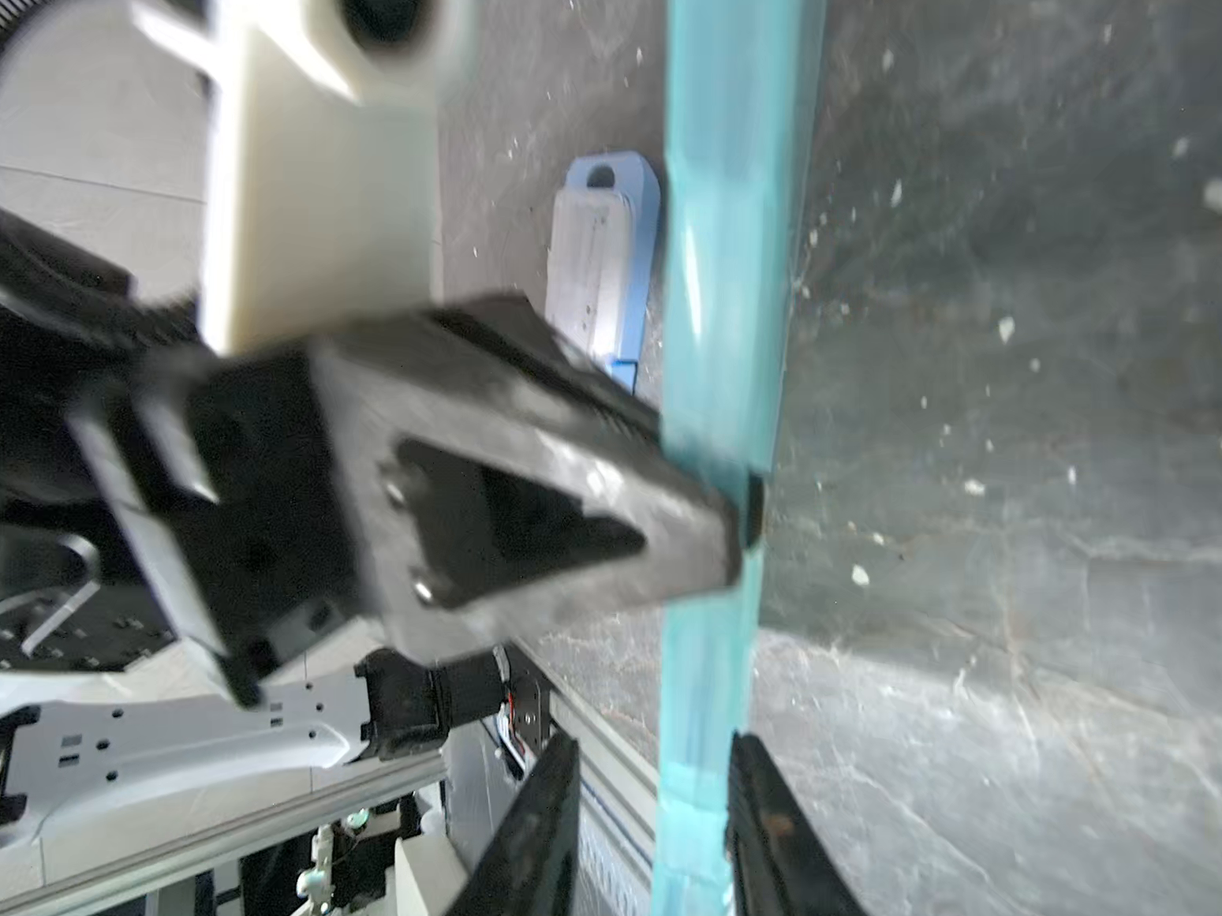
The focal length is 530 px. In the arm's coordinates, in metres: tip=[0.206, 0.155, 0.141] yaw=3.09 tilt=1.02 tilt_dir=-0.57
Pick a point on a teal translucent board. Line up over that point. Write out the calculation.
Teal translucent board: at (715, 428)
Where the gripper would land: (700, 740)
Offset right in the picture ≈ 0.011 m
Offset up in the picture ≈ 0.055 m
Picture right, in the arm's axes = (cos(yaw), sin(yaw)) = (cos(3.09), sin(3.09)) = (-0.999, 0.052)
Picture up, in the arm's axes = (-sin(yaw), cos(yaw)) = (-0.052, -0.999)
Move = offset right × picture right + offset up × picture up = 0.011 × (-0.999, 0.052) + 0.055 × (-0.052, -0.999) = (-0.014, -0.054) m
Goal = tip + move = (0.206, 0.155) + (-0.014, -0.054) = (0.192, 0.101) m
Length of the move = √((-0.014)² + (-0.054)²) = 0.056 m
Already lined up (within 0.02 m)? 0.056 ≥ 0.02, so no
